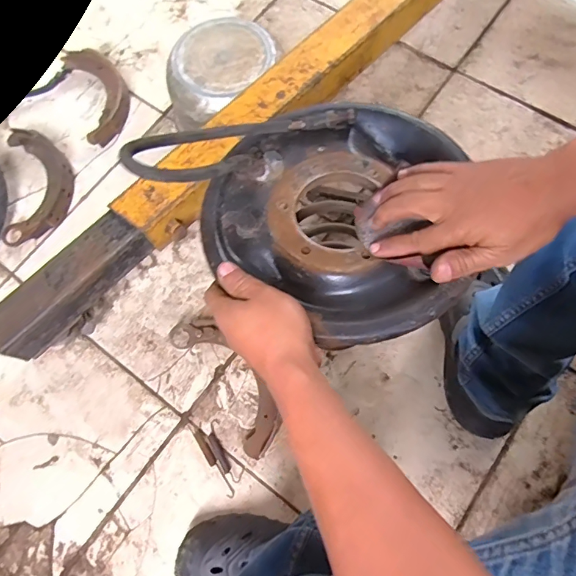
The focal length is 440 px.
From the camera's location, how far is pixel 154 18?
90.5 cm

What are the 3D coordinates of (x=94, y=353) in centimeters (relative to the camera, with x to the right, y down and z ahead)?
(-31.2, 10.6, 71.0)

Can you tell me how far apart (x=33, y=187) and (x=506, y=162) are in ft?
2.560

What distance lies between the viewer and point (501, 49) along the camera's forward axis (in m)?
0.862

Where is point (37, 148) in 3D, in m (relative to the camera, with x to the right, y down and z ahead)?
(-0.456, -0.254, 0.802)

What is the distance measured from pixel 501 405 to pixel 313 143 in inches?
15.38

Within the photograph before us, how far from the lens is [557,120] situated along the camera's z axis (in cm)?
80.4

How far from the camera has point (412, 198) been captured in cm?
37.8

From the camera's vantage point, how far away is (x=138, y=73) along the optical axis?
2.830 feet

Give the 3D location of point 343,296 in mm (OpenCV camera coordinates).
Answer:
(52, 8, 409)

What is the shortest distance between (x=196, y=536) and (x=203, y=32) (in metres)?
0.774

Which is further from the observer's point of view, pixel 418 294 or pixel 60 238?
pixel 60 238

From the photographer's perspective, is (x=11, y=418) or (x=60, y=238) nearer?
(x=11, y=418)

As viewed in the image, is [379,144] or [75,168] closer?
[379,144]

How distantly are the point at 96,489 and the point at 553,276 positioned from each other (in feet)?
2.190

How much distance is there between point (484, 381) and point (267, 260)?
0.328m

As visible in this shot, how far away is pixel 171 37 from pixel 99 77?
0.548 ft

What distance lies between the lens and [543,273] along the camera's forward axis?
0.461 meters

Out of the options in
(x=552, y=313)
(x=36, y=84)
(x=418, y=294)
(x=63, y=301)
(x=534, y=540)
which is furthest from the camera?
(x=36, y=84)

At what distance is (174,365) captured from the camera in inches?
27.58

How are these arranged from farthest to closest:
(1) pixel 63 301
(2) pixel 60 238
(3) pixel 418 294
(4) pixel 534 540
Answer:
1. (2) pixel 60 238
2. (1) pixel 63 301
3. (3) pixel 418 294
4. (4) pixel 534 540

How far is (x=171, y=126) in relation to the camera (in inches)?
32.95

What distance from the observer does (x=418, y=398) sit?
0.666 metres
